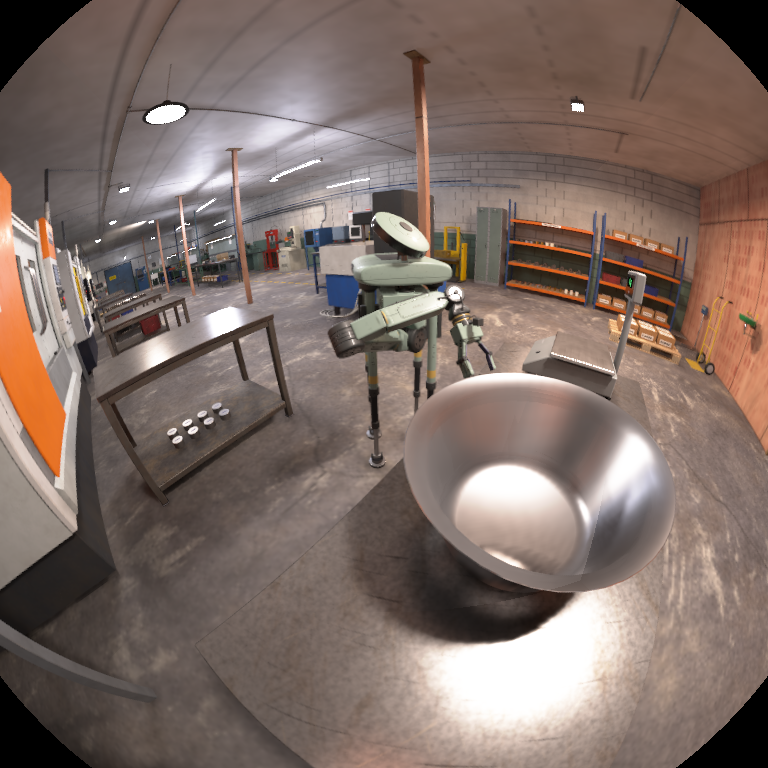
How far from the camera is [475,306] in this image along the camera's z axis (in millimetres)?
4446

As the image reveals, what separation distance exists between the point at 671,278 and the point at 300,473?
669.4 centimetres

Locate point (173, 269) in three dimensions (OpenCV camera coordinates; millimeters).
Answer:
(-11217, -6101, 11824)

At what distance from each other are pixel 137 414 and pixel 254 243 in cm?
1166.7

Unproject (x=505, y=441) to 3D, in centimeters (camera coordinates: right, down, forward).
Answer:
(25.1, 11.9, 55.7)

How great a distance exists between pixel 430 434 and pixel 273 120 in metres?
5.11

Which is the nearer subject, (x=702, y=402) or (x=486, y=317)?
(x=702, y=402)

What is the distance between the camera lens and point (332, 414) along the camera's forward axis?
2064mm

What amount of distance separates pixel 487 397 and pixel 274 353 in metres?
1.56

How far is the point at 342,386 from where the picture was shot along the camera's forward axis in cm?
239.9

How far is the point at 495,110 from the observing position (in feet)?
8.87

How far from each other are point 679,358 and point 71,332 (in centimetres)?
744.0

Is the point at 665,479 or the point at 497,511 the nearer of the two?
the point at 665,479

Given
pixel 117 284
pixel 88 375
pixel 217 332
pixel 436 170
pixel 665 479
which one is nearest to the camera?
pixel 665 479

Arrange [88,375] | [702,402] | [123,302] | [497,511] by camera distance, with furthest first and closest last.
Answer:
[123,302]
[88,375]
[702,402]
[497,511]

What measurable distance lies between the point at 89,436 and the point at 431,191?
7974 mm

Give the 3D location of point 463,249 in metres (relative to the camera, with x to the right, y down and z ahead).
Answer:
(1.778, -3.008, 5.867)

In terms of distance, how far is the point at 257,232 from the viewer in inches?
432.26

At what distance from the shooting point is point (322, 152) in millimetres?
5122

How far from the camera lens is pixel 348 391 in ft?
7.64

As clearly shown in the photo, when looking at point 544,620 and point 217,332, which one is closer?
point 544,620

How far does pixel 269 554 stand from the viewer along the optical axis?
43.78 inches

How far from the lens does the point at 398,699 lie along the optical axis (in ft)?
0.70
